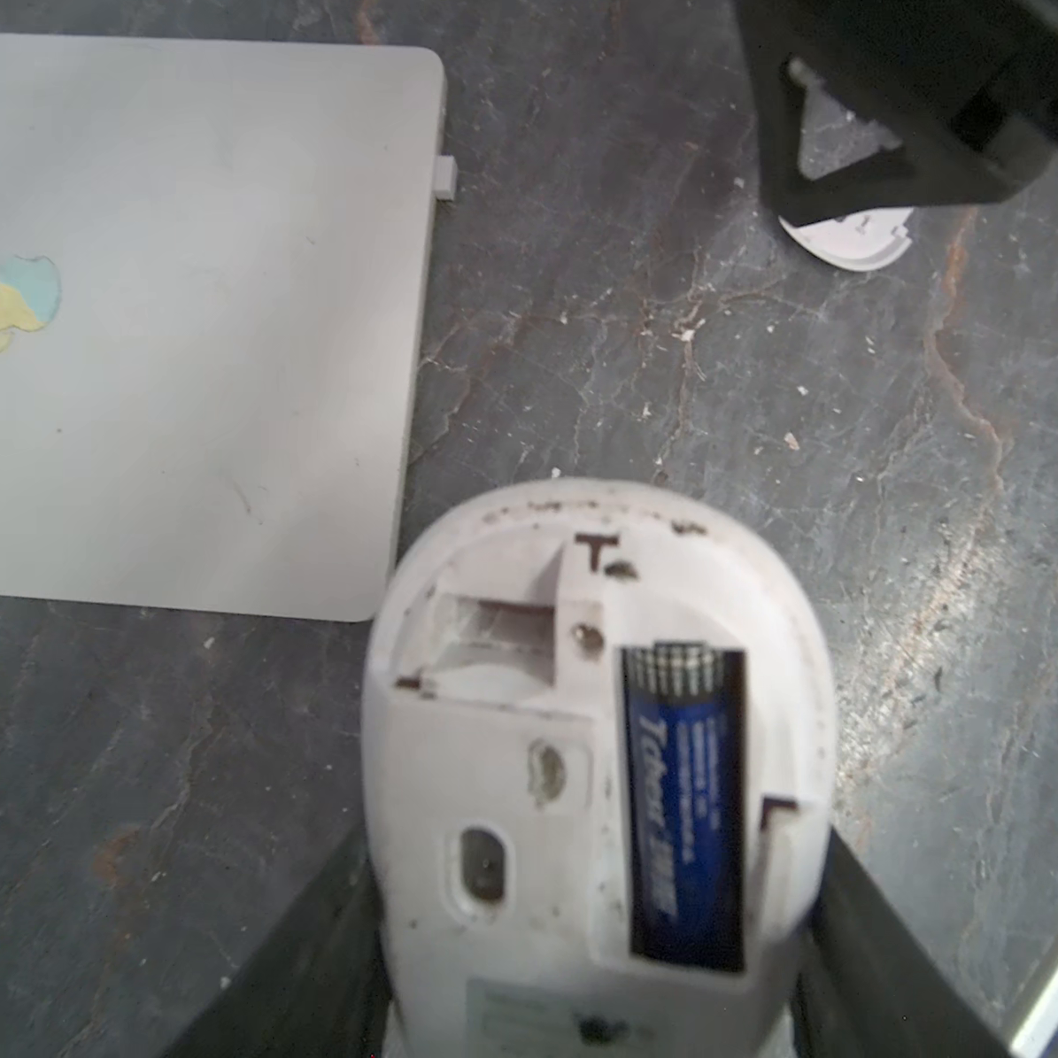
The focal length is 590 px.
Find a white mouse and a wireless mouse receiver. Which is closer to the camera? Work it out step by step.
White mouse: pixel (597, 731), depth ≈ 6.8 cm
Wireless mouse receiver: pixel (448, 177), depth ≈ 23.2 cm
Depths: 6.8 < 23.2
Closer: white mouse
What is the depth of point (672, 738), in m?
0.068
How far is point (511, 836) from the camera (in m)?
0.070
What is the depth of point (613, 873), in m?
0.070
